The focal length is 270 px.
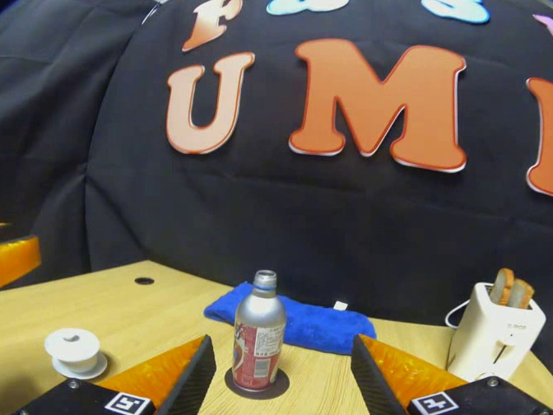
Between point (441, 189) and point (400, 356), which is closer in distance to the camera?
point (400, 356)

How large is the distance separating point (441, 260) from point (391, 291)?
4.94 inches

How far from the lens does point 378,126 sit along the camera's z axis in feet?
1.466

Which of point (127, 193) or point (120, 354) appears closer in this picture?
point (120, 354)

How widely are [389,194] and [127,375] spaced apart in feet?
1.577

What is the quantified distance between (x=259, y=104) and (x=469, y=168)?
45.0cm

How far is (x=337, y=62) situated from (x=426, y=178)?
32.3 cm

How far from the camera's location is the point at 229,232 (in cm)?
58.6

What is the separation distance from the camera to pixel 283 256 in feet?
1.807

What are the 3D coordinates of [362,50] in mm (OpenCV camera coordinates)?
(176, -380, 442)

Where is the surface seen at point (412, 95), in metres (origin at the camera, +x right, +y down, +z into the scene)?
(0.256, -0.247, 0.413)

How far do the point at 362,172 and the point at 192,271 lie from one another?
1.600ft

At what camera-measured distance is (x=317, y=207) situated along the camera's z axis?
51.6 cm

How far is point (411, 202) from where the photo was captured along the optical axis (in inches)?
17.35

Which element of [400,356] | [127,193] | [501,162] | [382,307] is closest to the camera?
[400,356]

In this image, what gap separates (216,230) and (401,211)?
15.78 inches

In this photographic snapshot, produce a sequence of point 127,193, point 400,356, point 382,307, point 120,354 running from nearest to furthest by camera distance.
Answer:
point 400,356 → point 120,354 → point 382,307 → point 127,193

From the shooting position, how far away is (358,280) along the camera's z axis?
1.623 feet

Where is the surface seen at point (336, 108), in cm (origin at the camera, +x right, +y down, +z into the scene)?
(11.6, -22.2, 47.5)

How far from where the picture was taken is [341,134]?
0.477m

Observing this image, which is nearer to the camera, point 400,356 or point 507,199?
point 400,356

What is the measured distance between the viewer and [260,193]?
0.554m

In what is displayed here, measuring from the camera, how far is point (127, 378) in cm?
6.9
